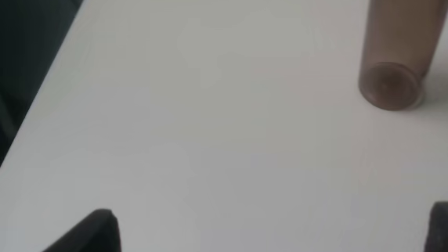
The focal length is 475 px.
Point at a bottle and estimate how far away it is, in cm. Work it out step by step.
Location: (407, 20)
Opposite edges: (369, 6), (446, 17)
Size in pixels = √((446 - 369)² + (17 - 6)²) = 78 px
Real size ≈ 5.8 cm
Depth = focal length × real size / size in pixels = 475 × 5.8 / 78 = 35.3 cm
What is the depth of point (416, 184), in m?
0.407
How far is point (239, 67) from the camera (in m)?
0.500
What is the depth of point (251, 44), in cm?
52.3
